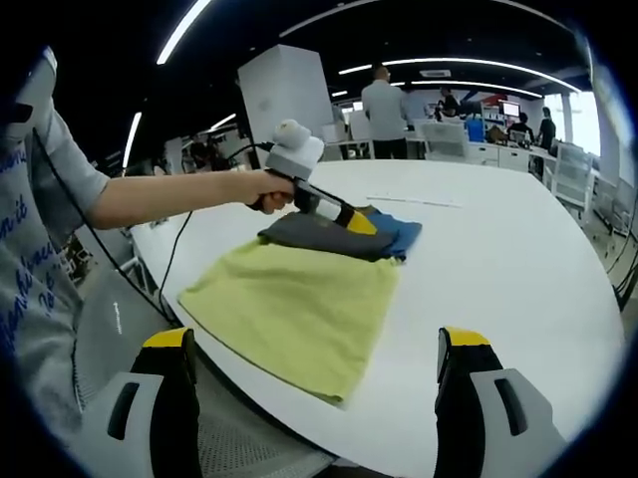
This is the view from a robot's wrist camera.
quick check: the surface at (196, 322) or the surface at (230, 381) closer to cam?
The surface at (230, 381).
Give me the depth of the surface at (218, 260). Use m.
Approx. 0.424 meters.
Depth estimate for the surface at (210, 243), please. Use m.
Approx. 0.572 meters.
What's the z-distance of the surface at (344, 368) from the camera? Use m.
Approx. 0.195 meters.
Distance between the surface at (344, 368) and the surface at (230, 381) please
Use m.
Approx. 0.146 meters.
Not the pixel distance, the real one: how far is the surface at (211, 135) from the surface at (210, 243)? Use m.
Approx. 5.531 meters.
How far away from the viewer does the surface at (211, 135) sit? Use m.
Approx. 4.662 meters.
